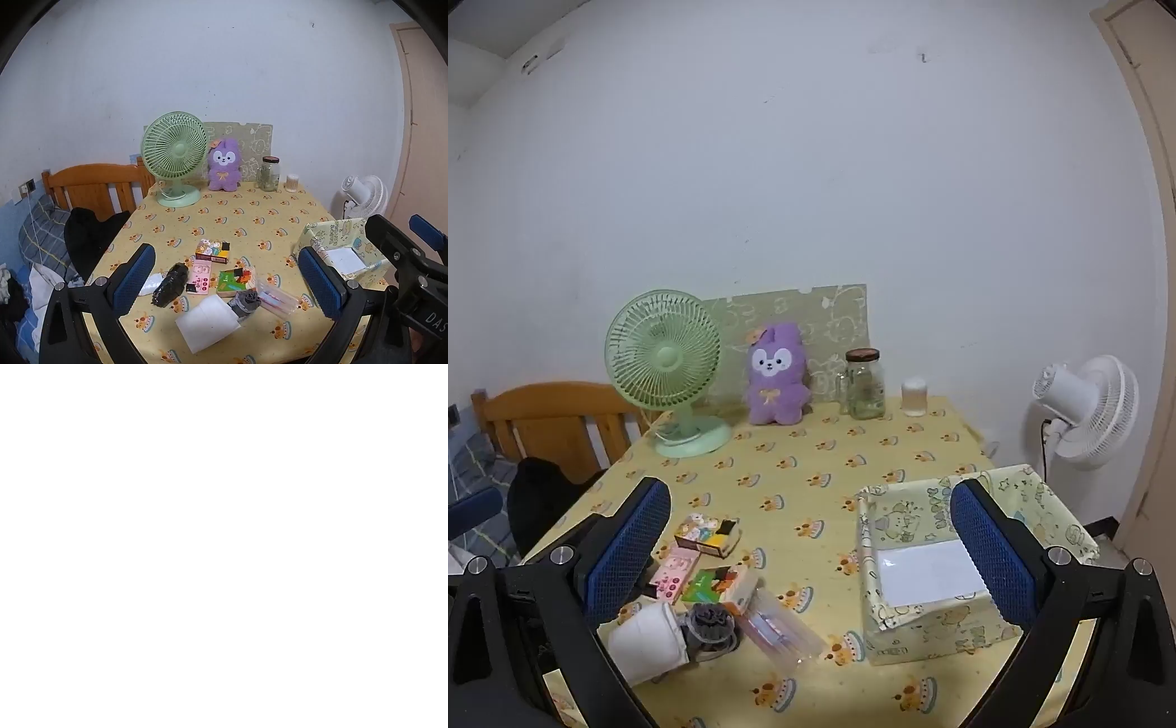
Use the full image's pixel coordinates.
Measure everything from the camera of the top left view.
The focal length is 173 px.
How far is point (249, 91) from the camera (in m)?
0.655
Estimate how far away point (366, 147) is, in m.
0.758
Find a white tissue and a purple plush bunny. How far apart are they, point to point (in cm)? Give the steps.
White tissue: at (151, 282), depth ≈ 28.5 cm
Purple plush bunny: at (224, 166), depth ≈ 69.5 cm
Difference across the image ≈ 32.0 cm
Depth difference = 69.5 - 28.5 = 41.0 cm
Total distance = √(difference across the image² + depth difference²) = √(32.0² + 41.0²) = 52.0 cm
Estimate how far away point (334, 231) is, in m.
0.344
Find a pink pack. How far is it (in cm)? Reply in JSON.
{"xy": [200, 277], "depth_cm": 31.8}
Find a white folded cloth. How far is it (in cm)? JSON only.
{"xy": [208, 322], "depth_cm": 20.5}
